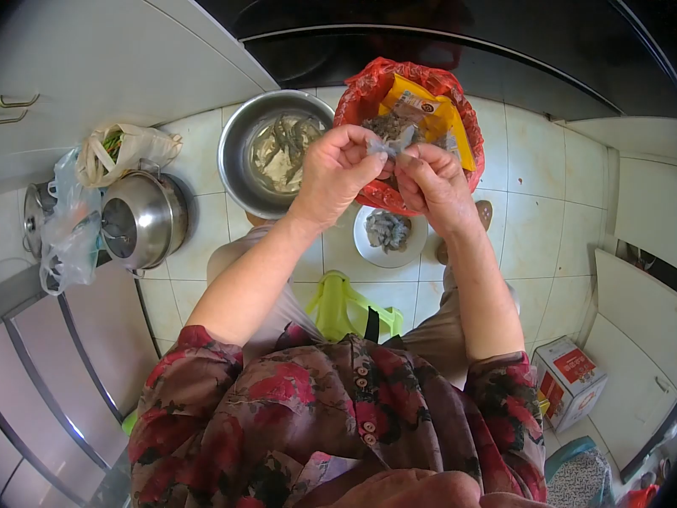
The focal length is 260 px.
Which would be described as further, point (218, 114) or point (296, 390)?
point (218, 114)

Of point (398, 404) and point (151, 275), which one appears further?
point (151, 275)

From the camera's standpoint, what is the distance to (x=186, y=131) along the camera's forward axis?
672 mm

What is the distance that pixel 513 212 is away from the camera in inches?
27.73

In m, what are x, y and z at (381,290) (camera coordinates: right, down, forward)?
(0.137, 0.115, 0.812)

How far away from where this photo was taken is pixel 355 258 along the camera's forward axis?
762 mm

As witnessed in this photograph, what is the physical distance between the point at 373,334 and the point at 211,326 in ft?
0.952

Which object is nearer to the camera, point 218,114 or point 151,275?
point 218,114

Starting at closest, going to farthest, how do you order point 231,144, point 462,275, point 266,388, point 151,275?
point 266,388, point 462,275, point 231,144, point 151,275

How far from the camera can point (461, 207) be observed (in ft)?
0.805

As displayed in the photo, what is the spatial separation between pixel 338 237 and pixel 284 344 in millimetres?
397

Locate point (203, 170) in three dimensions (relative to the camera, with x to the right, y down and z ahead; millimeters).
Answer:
(-418, -267, 705)

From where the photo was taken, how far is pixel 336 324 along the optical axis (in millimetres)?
591

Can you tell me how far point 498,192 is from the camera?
69.0cm

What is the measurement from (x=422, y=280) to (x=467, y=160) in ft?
1.516

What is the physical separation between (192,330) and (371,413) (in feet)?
0.753

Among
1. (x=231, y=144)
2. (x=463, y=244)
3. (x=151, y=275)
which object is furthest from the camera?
(x=151, y=275)

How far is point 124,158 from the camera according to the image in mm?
470

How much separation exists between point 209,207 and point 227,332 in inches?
23.67

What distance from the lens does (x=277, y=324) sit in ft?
1.258

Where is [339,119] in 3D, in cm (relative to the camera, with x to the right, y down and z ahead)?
(0.5, -23.2, 40.8)

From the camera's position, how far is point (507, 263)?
2.461ft

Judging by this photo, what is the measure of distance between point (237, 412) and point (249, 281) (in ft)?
0.464
